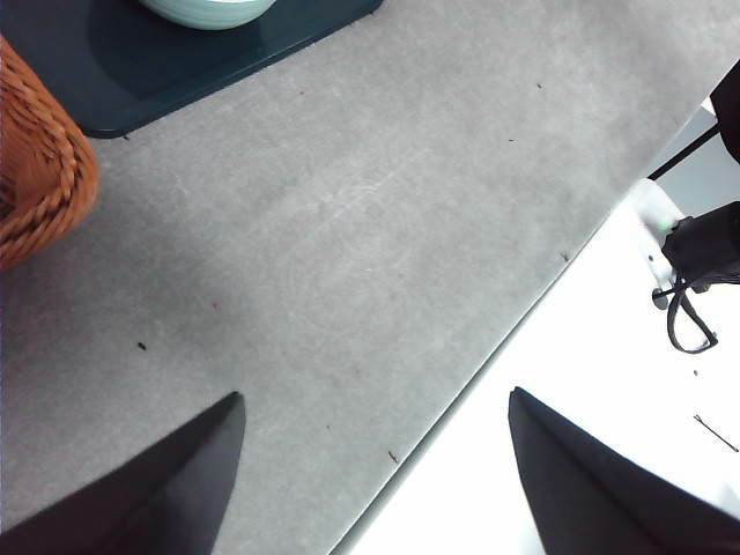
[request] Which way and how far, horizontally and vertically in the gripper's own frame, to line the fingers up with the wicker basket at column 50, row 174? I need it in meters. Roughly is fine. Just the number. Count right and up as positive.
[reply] (-0.15, 0.03)
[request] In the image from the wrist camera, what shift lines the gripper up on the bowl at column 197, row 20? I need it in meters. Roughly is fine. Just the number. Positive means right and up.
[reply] (-0.11, 0.11)
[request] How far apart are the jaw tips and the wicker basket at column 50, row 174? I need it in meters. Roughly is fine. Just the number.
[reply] 0.20
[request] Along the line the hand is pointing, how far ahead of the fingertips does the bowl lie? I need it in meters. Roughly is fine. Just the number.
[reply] 0.26
